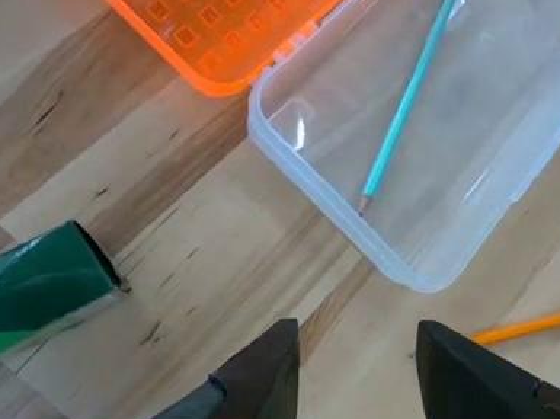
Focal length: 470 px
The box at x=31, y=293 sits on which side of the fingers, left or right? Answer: left
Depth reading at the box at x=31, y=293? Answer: about 14.2 cm
